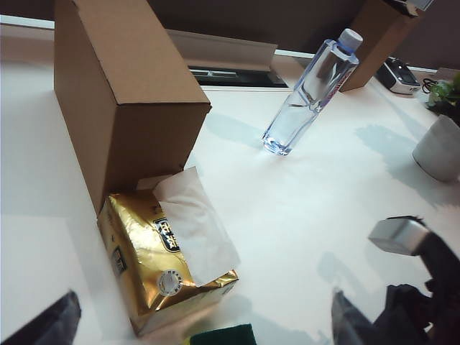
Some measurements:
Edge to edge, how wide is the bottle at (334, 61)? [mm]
60 mm
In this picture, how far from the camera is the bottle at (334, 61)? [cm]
48.5 cm
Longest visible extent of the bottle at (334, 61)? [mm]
236 mm
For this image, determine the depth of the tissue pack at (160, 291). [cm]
29.7 cm
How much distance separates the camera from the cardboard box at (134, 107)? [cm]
27.5 cm
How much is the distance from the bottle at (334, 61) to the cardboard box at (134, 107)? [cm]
33.1 cm
